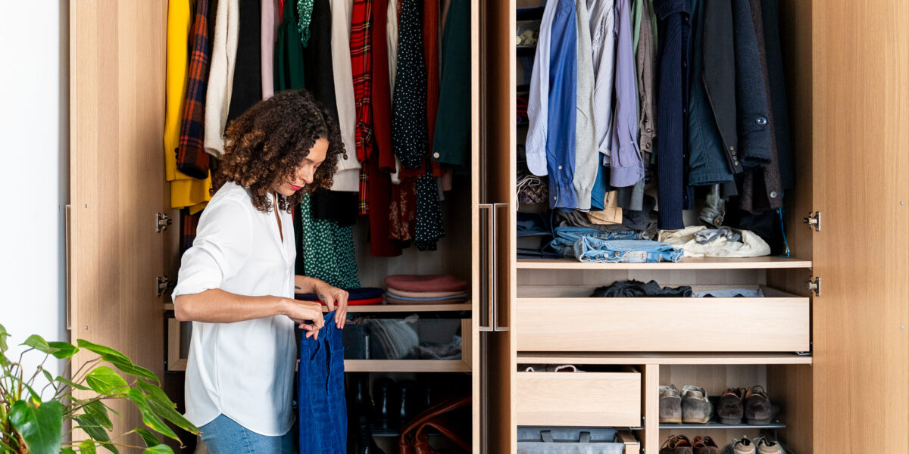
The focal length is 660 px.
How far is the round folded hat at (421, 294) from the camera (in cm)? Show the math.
Edge pixels: (386, 290), (465, 294)
True size parallel to the image plane ≈ 27.8 cm
Size in pixels = √((465 - 386)² + (294 - 290)²) = 79 px
Distance = focal length × true size / size in pixels = 660 × 27.8 / 79 = 232.3 cm
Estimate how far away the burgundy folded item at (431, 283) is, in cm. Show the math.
Edge pixels: (384, 283), (467, 283)
True size parallel to the image plane ≈ 29.6 cm
Size in pixels = 467 - 384 = 83 px
Distance = focal length × true size / size in pixels = 660 × 29.6 / 83 = 235.4 cm
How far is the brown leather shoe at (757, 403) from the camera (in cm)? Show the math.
Edge pixels: (758, 385), (758, 425)
True size parallel to the image plane ≈ 14.5 cm
Size in pixels = 425 - 385 = 40 px
Distance = focal length × true size / size in pixels = 660 × 14.5 / 40 = 239.2 cm
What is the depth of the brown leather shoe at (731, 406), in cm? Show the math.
Edge pixels: (730, 388), (730, 425)
True size parallel to the image plane ≈ 13.5 cm
Size in pixels = 425 - 388 = 37 px
Distance = focal length × true size / size in pixels = 660 × 13.5 / 37 = 240.8 cm
